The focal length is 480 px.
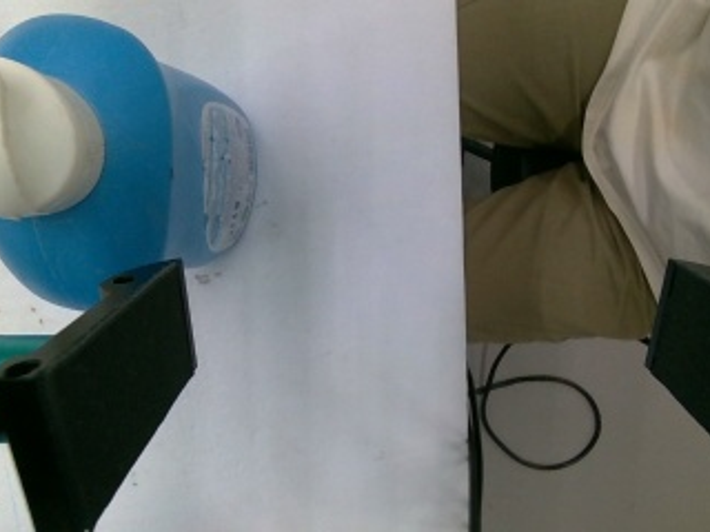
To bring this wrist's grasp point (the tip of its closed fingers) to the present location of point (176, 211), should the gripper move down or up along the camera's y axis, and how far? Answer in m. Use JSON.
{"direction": "up", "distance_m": 0.024}

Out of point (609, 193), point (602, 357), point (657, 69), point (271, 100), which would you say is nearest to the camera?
point (271, 100)

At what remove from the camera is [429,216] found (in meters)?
0.300

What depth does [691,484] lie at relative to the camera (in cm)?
110.0

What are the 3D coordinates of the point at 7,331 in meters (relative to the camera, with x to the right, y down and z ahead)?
(-0.211, 0.040, 0.301)

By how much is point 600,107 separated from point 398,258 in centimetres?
25.3

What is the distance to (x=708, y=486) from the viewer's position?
1.103 meters

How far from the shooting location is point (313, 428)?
319 mm

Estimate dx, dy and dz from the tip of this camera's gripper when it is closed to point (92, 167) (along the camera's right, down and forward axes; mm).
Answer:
(-76, -31, 2)

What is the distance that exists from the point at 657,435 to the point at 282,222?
3.796ft

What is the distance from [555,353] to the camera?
1.037 meters

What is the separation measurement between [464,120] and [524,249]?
139 millimetres

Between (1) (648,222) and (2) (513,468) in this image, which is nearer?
(1) (648,222)

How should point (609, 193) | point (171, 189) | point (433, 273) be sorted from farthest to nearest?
point (609, 193) → point (433, 273) → point (171, 189)

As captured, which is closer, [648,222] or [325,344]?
[325,344]

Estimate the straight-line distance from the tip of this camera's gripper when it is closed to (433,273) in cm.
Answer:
19.6

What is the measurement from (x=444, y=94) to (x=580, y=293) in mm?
239

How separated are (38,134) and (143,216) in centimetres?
3.7

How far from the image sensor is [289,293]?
30.4cm

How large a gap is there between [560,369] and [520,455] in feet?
0.718

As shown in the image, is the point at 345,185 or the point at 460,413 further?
the point at 460,413

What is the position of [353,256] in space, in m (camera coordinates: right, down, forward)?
(0.000, -0.006, 0.302)

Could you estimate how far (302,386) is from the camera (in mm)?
314

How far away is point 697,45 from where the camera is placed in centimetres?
34.5

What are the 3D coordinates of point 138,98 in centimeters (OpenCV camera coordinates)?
(-5.6, -4.4, 12.8)

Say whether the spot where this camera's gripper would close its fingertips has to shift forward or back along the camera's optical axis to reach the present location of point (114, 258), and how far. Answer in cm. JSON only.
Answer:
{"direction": "forward", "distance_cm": 2.2}

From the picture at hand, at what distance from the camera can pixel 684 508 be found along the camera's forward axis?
1.110 m
